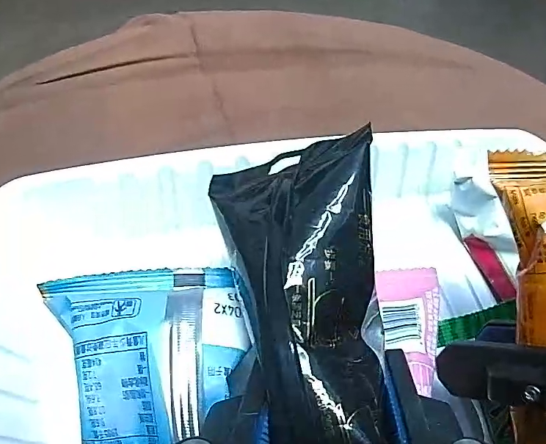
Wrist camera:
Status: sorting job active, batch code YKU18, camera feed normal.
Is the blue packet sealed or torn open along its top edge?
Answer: Sealed
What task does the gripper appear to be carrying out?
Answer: Picking up or placing a packet
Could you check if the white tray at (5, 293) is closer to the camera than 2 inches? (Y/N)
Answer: N.
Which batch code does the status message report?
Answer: The status message reports batch code YKU18.
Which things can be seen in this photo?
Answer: A white tray, several packets in black, blue, pink, orange and white-and-red, and parts of a dark gripper are in view.
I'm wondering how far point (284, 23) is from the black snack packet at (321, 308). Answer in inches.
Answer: Approximately 10.8 inches.
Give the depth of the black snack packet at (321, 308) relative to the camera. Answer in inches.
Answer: Approximately 4.6 inches.
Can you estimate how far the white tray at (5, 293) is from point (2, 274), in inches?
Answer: Approximately 0.3 inches.
